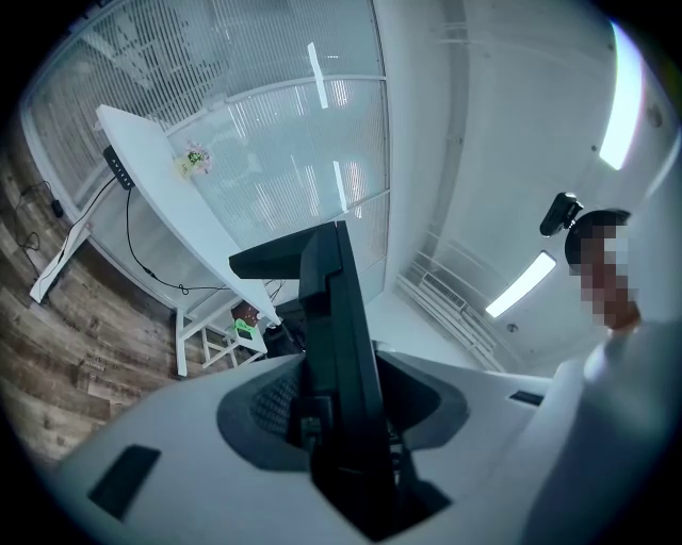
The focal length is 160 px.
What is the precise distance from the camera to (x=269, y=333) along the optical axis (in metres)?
1.539

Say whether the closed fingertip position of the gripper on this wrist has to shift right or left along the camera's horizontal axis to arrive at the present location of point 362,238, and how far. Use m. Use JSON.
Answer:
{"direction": "right", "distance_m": 0.237}

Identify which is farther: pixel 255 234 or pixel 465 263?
pixel 465 263

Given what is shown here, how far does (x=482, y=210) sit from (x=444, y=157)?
896 mm

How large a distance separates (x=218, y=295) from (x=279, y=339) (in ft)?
2.338

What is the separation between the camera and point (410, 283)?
2.876m

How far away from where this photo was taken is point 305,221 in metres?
1.287

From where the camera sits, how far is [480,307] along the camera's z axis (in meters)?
2.300

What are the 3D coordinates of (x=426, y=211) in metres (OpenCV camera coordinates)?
(1.350, -0.975, 2.290)

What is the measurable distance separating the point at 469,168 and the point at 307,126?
6.285ft

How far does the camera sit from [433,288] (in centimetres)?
254.0

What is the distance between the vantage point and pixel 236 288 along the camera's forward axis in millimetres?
590

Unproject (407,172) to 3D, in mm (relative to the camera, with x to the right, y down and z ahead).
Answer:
(732, -1110, 1548)

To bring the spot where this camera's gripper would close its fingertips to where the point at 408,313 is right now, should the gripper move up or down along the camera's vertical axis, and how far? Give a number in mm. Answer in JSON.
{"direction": "down", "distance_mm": 748}

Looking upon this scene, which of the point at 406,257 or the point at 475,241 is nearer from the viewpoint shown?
the point at 475,241

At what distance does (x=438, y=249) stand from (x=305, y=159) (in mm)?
2594

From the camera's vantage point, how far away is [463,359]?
233.3cm

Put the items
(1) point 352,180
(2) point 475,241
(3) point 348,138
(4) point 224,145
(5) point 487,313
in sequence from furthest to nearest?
(5) point 487,313, (2) point 475,241, (1) point 352,180, (3) point 348,138, (4) point 224,145

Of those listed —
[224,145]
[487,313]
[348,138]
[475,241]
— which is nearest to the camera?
[224,145]

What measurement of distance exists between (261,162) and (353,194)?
82.1cm

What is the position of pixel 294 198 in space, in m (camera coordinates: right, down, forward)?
(-0.351, -0.552, 1.109)

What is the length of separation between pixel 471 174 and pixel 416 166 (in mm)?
745

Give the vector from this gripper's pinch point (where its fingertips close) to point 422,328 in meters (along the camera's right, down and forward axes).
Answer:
(1.514, 1.006, 2.645)

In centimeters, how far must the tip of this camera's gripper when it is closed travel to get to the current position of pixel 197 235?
68.2

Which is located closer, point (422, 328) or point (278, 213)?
point (278, 213)

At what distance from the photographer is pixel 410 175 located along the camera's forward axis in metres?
1.597

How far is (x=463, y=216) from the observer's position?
1899 mm
